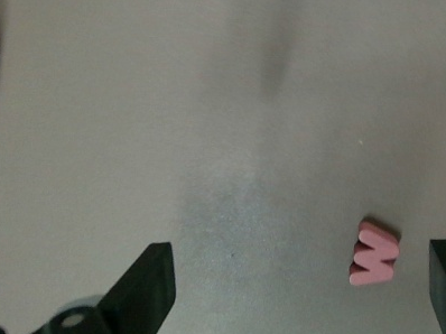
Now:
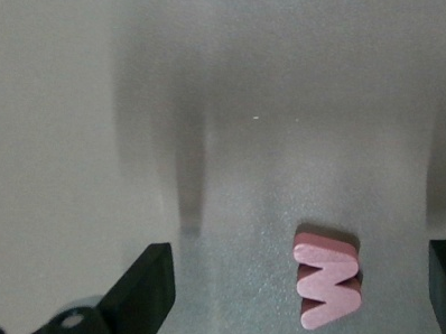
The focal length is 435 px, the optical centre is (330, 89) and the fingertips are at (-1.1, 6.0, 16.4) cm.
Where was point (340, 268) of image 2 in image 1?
[386, 251]
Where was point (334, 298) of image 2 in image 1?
[376, 269]
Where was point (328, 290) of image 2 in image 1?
[374, 263]
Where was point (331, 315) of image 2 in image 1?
[370, 279]
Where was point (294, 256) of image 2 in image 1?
[358, 236]
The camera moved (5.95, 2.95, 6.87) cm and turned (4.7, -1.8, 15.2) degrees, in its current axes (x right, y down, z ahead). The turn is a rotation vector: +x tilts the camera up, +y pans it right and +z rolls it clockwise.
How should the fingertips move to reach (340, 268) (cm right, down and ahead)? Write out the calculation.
Match in image 1: (386, 251)
Lens distortion: small
With the camera's turn undone = (386, 251) rotated by (-4.7, 1.8, -15.2) degrees = (449, 270)
Parallax in x = 449 - 340 = 109 px
Pixels from centre = 449 - 330 = 119 px
Depth = (focal length × move right - pixels from centre × move ahead) / parallax = (435 × 5.95 - 119 × 6.87) / 109 = (2588.25 - 817.53) / 109 = 1770.72 / 109 = 16.2 cm
Right of the camera = (x - centre x) × depth / focal length = (340 - 330) × 16.2 / 435 = 0.4 cm
Down from the camera = (y - centre y) × depth / focal length = (268 - 89) × 16.2 / 435 = 6.7 cm
From the fingertips = (right, down, depth) - fingertips = (0.4, 6.7, 16.2) - (-1.1, 6.0, 16.4) = (1.5, 0.7, -0.2) cm
If I closed now, would that point be between the fingertips? yes
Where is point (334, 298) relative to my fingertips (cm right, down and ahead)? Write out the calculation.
Match in image 1: (376, 269)
Lens distortion: small
With the camera's turn undone = (376, 269) rotated by (-4.7, 1.8, -15.2) degrees = (444, 292)
Parallax in x = 444 - 334 = 110 px
Pixels from centre = 444 - 330 = 114 px
Depth = (focal length × move right - pixels from centre × move ahead) / parallax = (435 × 5.95 - 114 × 6.87) / 110 = (2588.25 - 783.18) / 110 = 1805.07 / 110 = 16.4 cm
Right of the camera = (x - centre x) × depth / focal length = (334 - 330) × 16.4 / 435 = 0.2 cm
Down from the camera = (y - centre y) × depth / focal length = (298 - 89) × 16.4 / 435 = 7.9 cm
From the fingertips = (right, down, depth) - fingertips = (0.2, 7.9, 16.4) - (-1.1, 6.0, 16.4) = (1.3, 1.9, 0.0) cm
If I closed now, would that point be between the fingertips? no
